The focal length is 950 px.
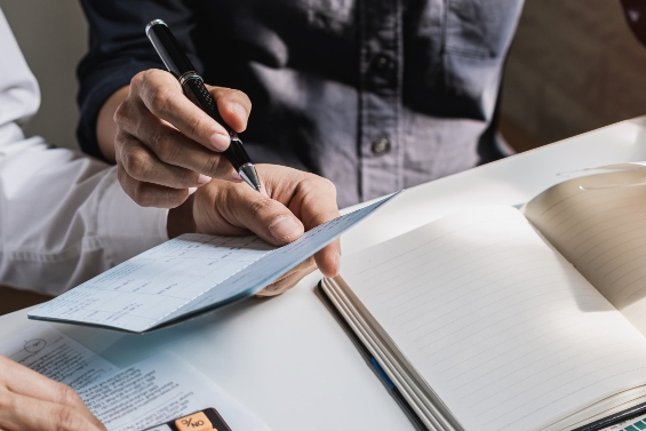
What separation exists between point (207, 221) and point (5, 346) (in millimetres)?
191

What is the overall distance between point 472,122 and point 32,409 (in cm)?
75

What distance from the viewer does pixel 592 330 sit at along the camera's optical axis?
2.29ft

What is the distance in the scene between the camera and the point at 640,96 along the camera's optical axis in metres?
1.76

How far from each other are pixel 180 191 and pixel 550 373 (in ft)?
1.18

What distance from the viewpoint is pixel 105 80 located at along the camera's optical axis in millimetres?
1045

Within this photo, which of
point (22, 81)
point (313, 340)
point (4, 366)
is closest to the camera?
point (4, 366)

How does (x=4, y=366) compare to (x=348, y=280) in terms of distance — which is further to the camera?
(x=348, y=280)

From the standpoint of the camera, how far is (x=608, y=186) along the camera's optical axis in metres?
0.82

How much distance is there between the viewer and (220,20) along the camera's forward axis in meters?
1.12

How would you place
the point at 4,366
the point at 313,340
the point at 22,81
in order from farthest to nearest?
the point at 22,81
the point at 313,340
the point at 4,366

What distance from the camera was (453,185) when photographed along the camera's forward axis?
0.93 metres

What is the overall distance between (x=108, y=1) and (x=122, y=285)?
490 mm

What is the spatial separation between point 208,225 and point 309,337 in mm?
139

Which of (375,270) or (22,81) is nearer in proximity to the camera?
(375,270)

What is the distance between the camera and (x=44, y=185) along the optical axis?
100 centimetres

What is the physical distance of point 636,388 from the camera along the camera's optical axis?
0.65 meters

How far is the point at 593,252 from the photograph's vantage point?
0.77 meters

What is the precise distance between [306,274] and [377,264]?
0.06 metres

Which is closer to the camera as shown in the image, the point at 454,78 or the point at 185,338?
the point at 185,338

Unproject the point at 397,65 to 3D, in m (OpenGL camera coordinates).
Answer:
(0.09, 0.18, -1.12)

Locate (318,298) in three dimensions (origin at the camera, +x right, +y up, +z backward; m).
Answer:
(0.00, -0.07, -0.80)

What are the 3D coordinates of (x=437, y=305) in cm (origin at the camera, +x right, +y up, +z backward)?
(9, -7, -74)
